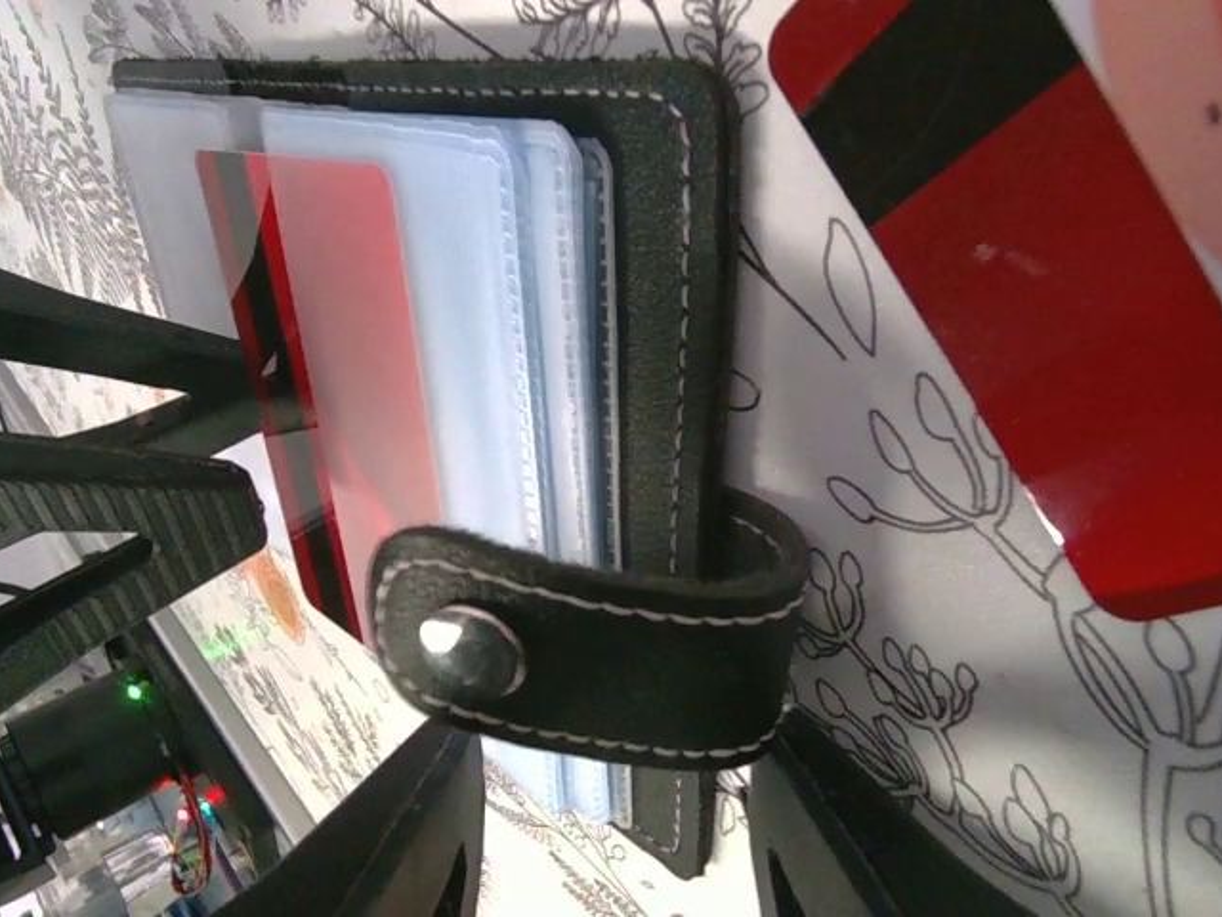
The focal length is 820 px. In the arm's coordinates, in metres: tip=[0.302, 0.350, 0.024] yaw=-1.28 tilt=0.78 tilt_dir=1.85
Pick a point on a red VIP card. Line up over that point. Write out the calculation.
Red VIP card: pixel (942, 90)
Where the gripper would land: (702, 702)
Offset right in the picture: about 0.023 m
Offset up in the picture: about 0.069 m
Picture right, in the arm's axes = (cos(yaw), sin(yaw)) = (cos(-1.28), sin(-1.28)) = (0.287, -0.958)
Picture up, in the arm's axes = (-sin(yaw), cos(yaw)) = (0.958, 0.287)
Move = offset right * picture right + offset up * picture up = 0.023 * (0.287, -0.958) + 0.069 * (0.958, 0.287) = (0.073, -0.002) m
Goal = tip + move = (0.302, 0.350) + (0.073, -0.002) = (0.375, 0.348) m
Length of the move = sqrt(0.073^2 + (-0.002)^2) = 0.073 m
Already lined up (within 0.02 m)? 0.073 >= 0.02, so no
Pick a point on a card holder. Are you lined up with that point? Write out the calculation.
Card holder: pixel (604, 663)
Where the gripper would land: (702, 702)
Offset right in the picture: about 0.009 m (as if seen from straight overhead; perspective puts the point's pixel left of the landing spot)
Offset up in the picture: about 0.024 m
Picture right, in the arm's axes = (cos(yaw), sin(yaw)) = (cos(-1.28), sin(-1.28)) = (0.287, -0.958)
Picture up, in the arm's axes = (-sin(yaw), cos(yaw)) = (0.958, 0.287)
Move = offset right * picture right + offset up * picture up = 0.009 * (0.287, -0.958) + 0.024 * (0.958, 0.287) = (0.026, -0.002) m
Goal = tip + move = (0.302, 0.350) + (0.026, -0.002) = (0.328, 0.348) m
Length of the move = sqrt(0.026^2 + (-0.002)^2) = 0.026 m
Lined up (within 0.02 m)? 0.026 >= 0.02, so no
